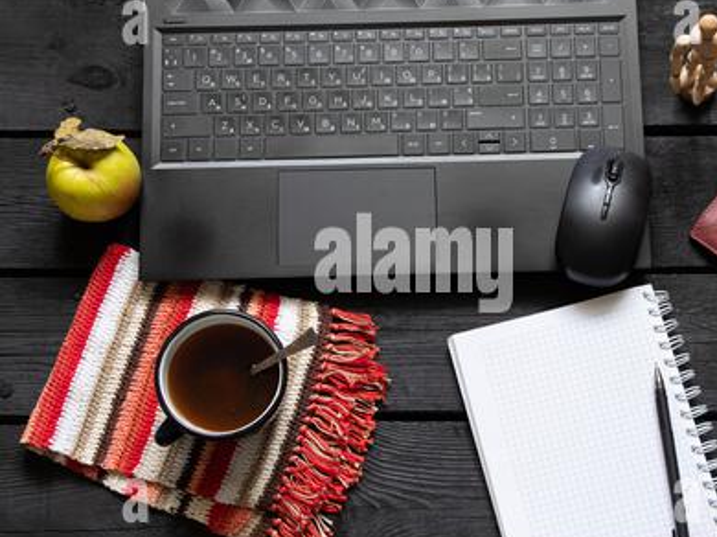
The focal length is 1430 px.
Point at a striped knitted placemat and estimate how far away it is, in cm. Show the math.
Pixel: (192, 469)
Edge pixels: (56, 370), (364, 451)
Span in the image = √((364 − 56)² + (451 − 370)²) = 318 px
Physical span ≈ 23.3 cm
Distance = focal length × physical span / span in the image = 1430 × 23.3 / 318 = 104.8 cm
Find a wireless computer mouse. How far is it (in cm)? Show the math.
Pixel: (603, 217)
Edge pixels: (589, 285), (620, 151)
Span in the image = √((620 − 589)² + (285 − 151)²) = 138 px
Physical span ≈ 9.6 cm
Distance = focal length × physical span / span in the image = 1430 × 9.6 / 138 = 99.5 cm
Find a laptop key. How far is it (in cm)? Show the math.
Pixel: (331, 146)
Edge pixels: (265, 148), (398, 146)
Span in the image = √((398 − 265)² + (148 − 146)²) = 133 px
Physical span ≈ 9.7 cm
Distance = focal length × physical span / span in the image = 1430 × 9.7 / 133 = 104.3 cm
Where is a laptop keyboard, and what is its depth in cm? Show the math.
Pixel: (392, 92)
Edge pixels: (164, 100), (620, 85)
Span in the image = √((620 − 164)² + (100 − 85)²) = 456 px
Physical span ≈ 33.4 cm
Distance = focal length × physical span / span in the image = 1430 × 33.4 / 456 = 104.7 cm
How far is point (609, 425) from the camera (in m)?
1.039
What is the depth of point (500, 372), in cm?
104.6
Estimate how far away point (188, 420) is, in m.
0.991
